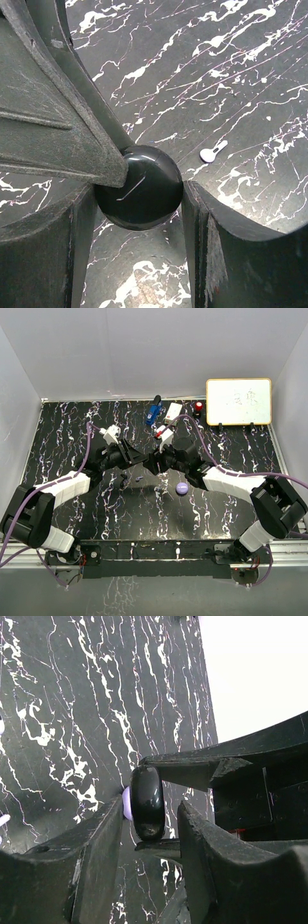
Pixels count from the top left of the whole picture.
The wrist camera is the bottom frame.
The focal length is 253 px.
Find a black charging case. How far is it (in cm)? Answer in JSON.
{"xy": [147, 796], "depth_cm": 14.2}
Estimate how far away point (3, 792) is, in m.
0.211
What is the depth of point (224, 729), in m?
0.711
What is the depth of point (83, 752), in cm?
29.0
